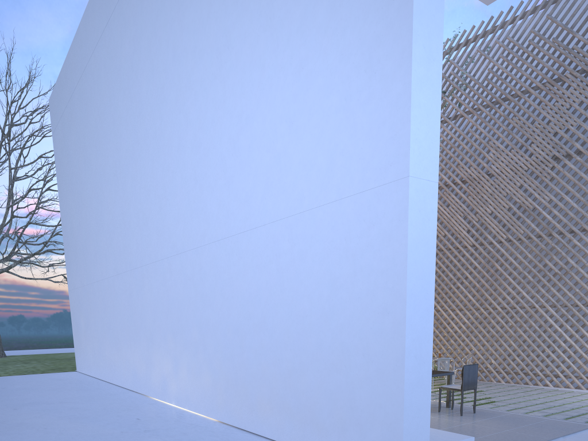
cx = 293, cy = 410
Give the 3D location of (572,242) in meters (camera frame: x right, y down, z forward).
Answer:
(3.56, -2.15, 6.05)

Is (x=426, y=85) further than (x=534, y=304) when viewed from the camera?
No

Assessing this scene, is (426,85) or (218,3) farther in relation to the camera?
(218,3)

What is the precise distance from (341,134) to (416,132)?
459mm

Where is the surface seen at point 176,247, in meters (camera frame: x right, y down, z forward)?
(-1.02, -1.42, 4.12)

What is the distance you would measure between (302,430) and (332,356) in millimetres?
543

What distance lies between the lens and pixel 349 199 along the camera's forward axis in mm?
2318

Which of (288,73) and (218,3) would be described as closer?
(288,73)

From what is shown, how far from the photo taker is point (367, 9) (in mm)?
2088

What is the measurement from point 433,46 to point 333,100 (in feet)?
1.71

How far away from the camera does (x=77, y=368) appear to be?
833 centimetres

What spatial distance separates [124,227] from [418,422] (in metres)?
4.37

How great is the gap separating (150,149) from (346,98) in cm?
277

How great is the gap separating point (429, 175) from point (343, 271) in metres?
0.58

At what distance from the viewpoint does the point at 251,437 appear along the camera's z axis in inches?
130

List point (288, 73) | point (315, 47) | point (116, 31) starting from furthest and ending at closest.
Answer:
point (116, 31) > point (288, 73) > point (315, 47)

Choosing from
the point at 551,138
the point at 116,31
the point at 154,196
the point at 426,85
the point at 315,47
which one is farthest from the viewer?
the point at 551,138

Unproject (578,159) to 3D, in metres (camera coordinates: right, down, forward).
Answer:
(2.94, -2.59, 4.88)

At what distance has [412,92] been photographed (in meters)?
1.95

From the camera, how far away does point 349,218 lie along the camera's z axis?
2333mm

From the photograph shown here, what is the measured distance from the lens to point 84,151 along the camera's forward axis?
621cm

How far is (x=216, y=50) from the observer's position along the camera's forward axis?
125 inches

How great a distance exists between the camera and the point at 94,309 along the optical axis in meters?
6.79
